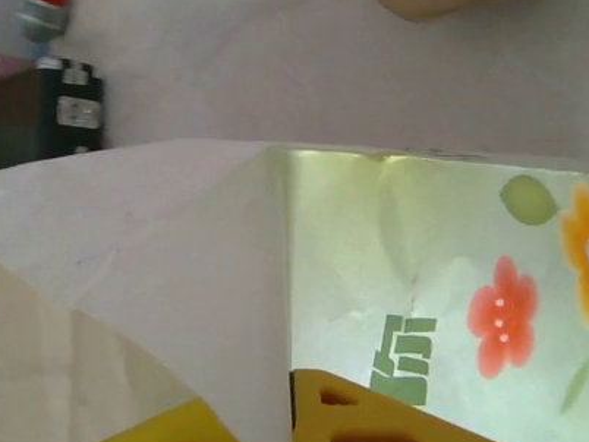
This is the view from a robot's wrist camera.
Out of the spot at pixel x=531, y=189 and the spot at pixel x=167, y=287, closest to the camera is the spot at pixel x=167, y=287.
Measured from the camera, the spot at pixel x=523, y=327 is 0.18 m away.
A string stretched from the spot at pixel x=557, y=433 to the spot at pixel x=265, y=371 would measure 0.15 m.
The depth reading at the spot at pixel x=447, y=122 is 0.34 m.
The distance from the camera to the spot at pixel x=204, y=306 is 0.08 m.
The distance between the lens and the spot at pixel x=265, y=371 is 0.08 m.
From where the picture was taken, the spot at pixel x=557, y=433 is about 0.19 m away.
